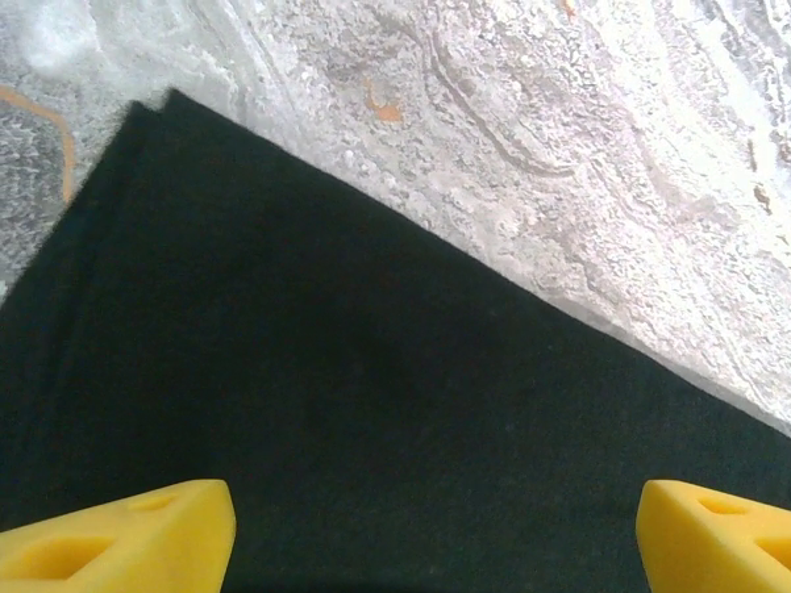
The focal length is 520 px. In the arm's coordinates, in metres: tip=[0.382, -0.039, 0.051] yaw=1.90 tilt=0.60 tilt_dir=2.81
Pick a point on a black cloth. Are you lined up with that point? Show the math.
Black cloth: at (437, 447)
Going straight down, the gripper lands at: (379, 462)
Offset right in the image ≈ 0.016 m
Offset up in the image ≈ 0.002 m
Image right, in the arm's axes = (cos(yaw), sin(yaw)) = (cos(1.90), sin(1.90)) = (-0.323, 0.946)
Image up, in the arm's axes = (-sin(yaw), cos(yaw)) = (-0.946, -0.323)
Move = offset right × image right + offset up × image up = 0.016 × (-0.323, 0.946) + 0.002 × (-0.946, -0.323) = (-0.007, 0.014) m
Target = tip + move = (0.382, -0.039) + (-0.007, 0.014) = (0.375, -0.025) m
Length of the move = √((-0.007)² + 0.014²) = 0.016 m
Lined up (within 0.02 m)? 0.016 < 0.02, so yes
